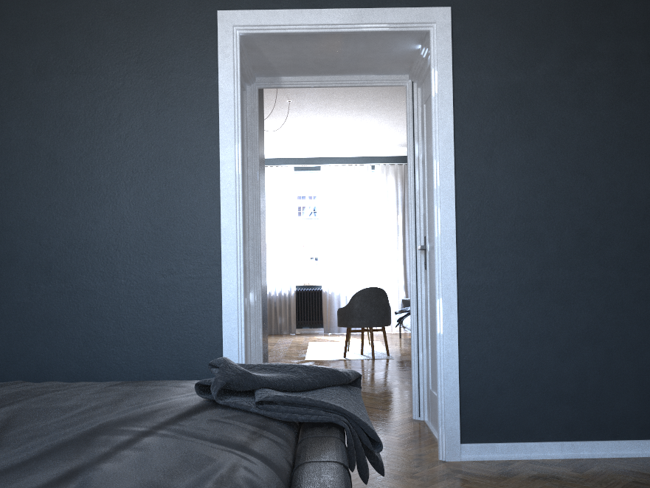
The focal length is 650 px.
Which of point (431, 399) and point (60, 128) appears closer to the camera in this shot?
point (60, 128)

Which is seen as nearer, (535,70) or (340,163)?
(535,70)

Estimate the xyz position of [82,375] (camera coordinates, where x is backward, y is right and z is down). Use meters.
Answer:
(-3.27, -1.22, 0.66)

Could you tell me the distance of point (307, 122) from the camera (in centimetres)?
883

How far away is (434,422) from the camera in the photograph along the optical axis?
151 inches

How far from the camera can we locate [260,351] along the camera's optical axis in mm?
4216

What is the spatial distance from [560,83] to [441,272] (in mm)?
1134

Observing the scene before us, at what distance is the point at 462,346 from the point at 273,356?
467cm

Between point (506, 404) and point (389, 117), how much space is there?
5899 mm

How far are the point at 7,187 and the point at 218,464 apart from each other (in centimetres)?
266

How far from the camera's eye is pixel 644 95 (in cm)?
334

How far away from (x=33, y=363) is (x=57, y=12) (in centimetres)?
177

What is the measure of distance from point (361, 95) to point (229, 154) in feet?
14.9

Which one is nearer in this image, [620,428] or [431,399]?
[620,428]

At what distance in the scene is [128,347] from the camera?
3.27 meters

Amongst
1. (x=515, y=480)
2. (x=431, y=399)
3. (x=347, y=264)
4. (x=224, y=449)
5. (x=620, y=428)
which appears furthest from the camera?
(x=347, y=264)

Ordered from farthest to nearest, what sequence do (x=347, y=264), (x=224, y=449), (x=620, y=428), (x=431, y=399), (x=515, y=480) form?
(x=347, y=264) → (x=431, y=399) → (x=620, y=428) → (x=515, y=480) → (x=224, y=449)

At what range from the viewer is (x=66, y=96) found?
334 cm

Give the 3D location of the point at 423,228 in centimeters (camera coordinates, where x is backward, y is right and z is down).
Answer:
(-414, 63, -10)

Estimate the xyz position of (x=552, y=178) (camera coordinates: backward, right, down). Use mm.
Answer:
(-3319, 1151, -332)

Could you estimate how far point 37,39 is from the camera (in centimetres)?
335

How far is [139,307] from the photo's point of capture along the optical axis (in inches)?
129

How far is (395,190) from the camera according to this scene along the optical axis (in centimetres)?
1085
